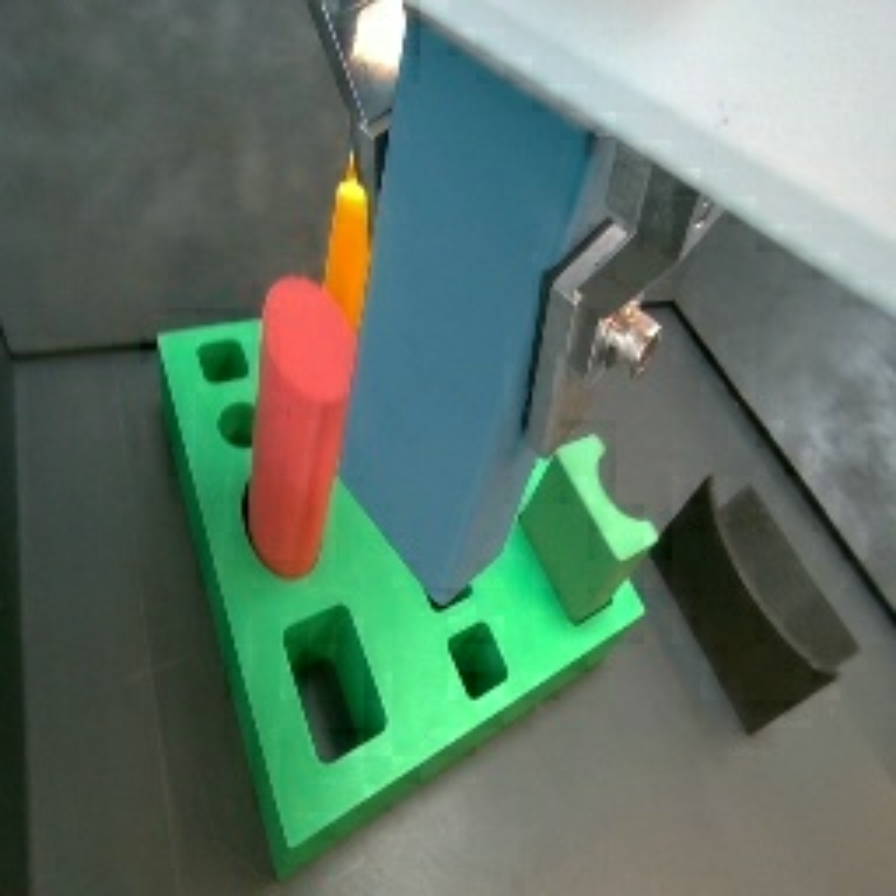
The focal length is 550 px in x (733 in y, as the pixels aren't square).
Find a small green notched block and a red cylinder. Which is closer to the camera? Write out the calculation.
Small green notched block: pixel (582, 544), depth: about 30.0 cm
Red cylinder: pixel (306, 341), depth: about 21.7 cm
Depths: 21.7 < 30.0
Answer: red cylinder
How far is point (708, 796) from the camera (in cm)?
34.8
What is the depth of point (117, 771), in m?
0.26
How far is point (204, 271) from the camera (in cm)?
38.9
